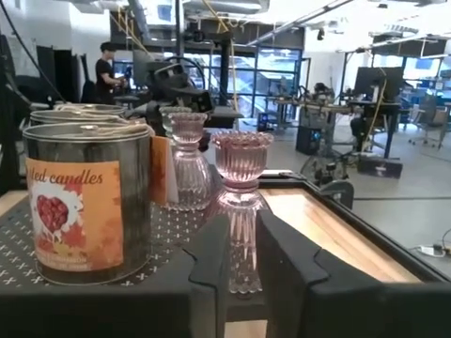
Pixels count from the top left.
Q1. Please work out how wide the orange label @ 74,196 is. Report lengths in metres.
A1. 0.055 m

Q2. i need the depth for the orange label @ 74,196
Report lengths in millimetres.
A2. 178 mm

